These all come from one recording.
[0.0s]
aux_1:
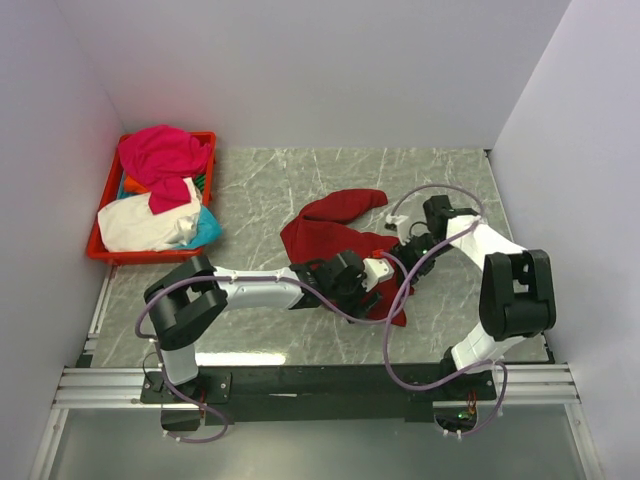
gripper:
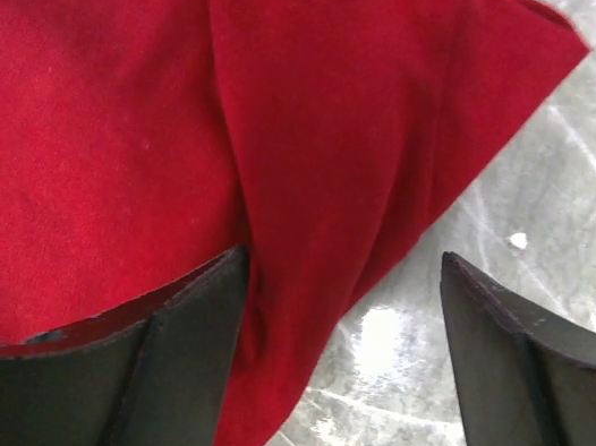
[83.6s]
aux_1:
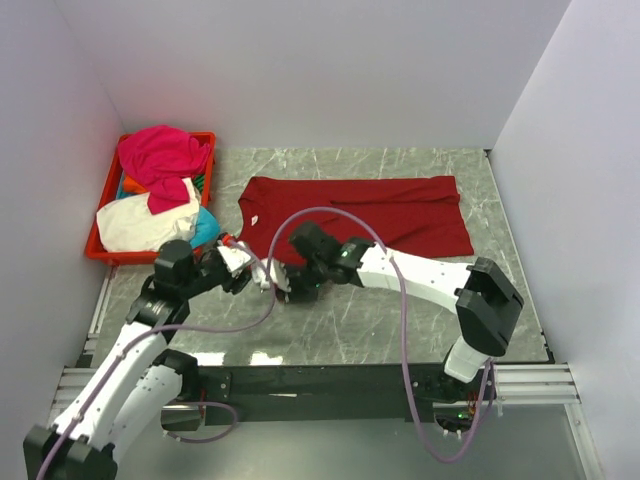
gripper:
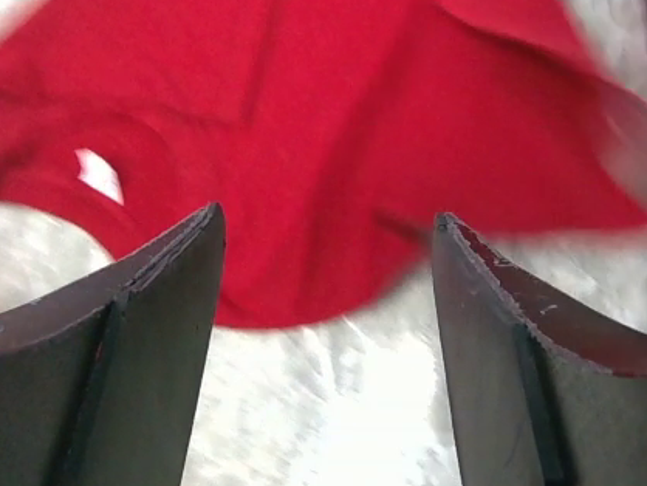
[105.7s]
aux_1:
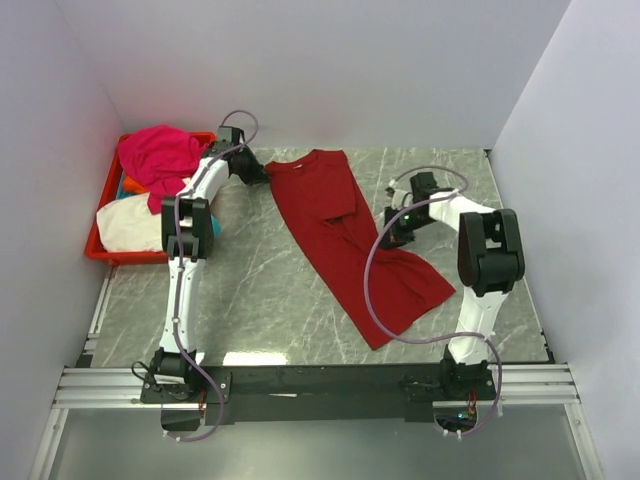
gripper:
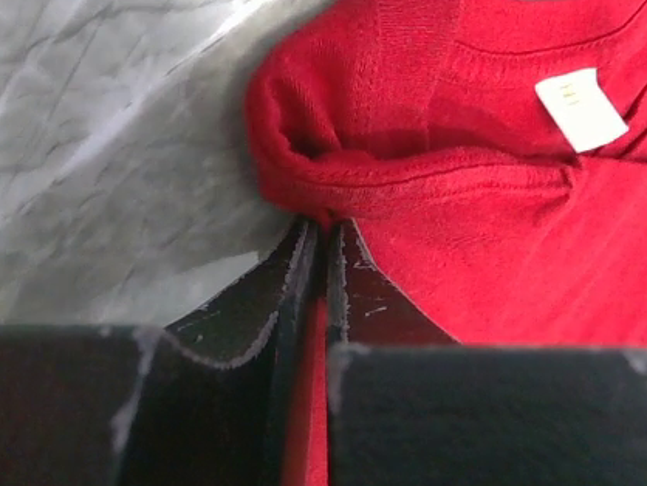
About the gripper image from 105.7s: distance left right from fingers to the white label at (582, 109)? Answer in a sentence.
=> To line the gripper up with the white label at (582, 109), it needs to move 8 cm right.
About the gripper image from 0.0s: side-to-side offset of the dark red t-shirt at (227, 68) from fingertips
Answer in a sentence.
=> The side-to-side move that centers the gripper on the dark red t-shirt at (227, 68) is 4 cm left.
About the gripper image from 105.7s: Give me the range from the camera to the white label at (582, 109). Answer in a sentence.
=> The distance between the lens and the white label at (582, 109) is 20 cm.
